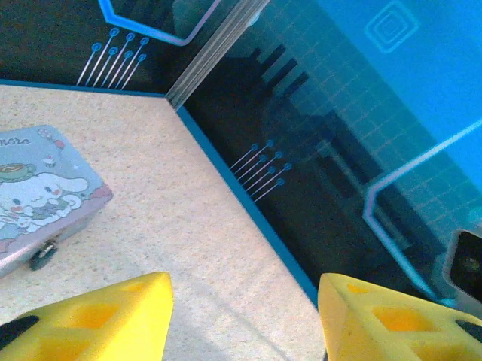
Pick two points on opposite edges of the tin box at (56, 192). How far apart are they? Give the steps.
True size ≈ 15.5 cm
Opposite edges: (56, 128), (56, 250)
Size in pixels = 250 - 128 = 122 px
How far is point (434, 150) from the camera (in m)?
0.578
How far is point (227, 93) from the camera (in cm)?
76.9
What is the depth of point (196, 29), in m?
0.670
